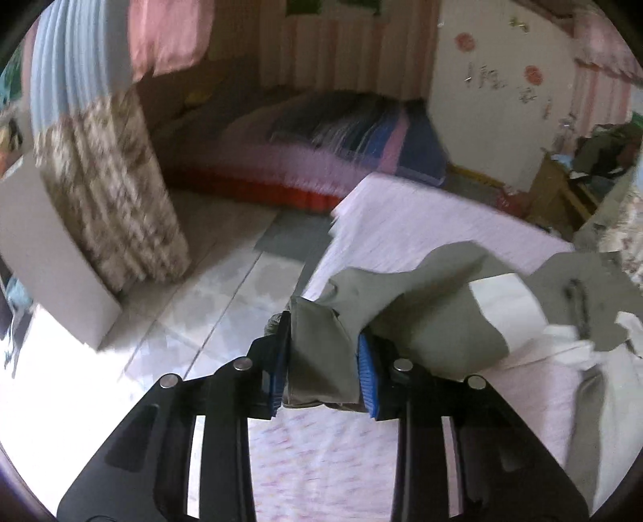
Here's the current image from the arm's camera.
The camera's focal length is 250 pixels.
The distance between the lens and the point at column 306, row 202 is 1.44 meters.
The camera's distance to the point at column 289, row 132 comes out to 1.20 meters.
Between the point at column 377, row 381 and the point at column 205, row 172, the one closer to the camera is the point at column 377, row 381.
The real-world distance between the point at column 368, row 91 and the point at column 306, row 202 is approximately 2.07 meters.
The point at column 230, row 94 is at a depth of 2.12 meters.
